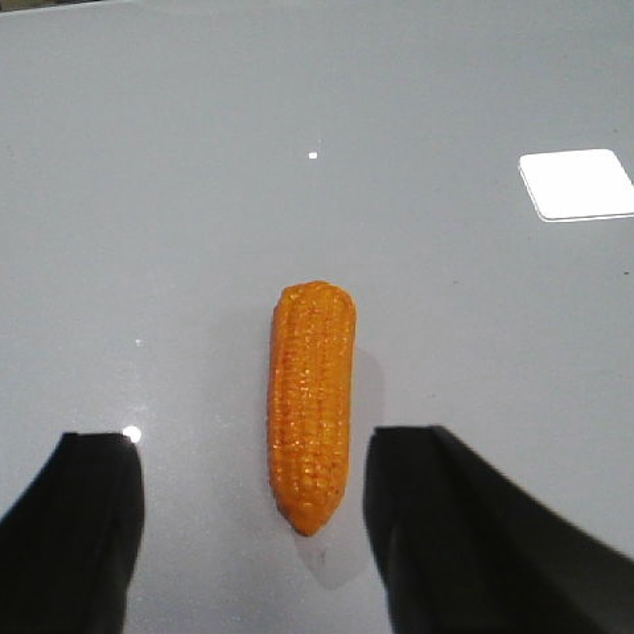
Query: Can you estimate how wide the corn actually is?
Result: 1.5 inches
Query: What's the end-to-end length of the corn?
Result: 5.2 inches
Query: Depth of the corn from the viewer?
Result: 13.4 inches
